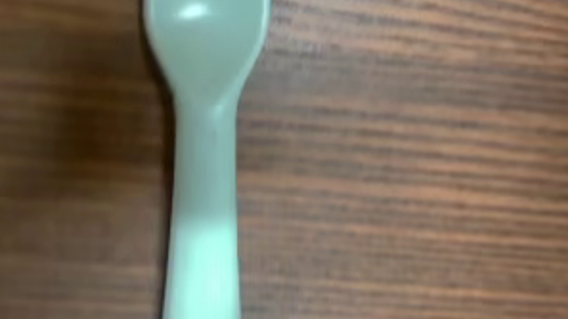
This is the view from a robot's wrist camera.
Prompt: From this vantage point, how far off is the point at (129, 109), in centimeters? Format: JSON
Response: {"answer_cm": 13.1}

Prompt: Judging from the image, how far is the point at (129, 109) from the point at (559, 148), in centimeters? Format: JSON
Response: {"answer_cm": 9.8}

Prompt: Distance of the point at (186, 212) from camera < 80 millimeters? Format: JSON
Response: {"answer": false}

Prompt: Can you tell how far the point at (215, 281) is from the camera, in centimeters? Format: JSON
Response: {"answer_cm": 13.2}

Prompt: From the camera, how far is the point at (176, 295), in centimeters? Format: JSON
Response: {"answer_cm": 13.2}

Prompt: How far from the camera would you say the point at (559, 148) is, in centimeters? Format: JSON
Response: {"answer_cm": 14.8}

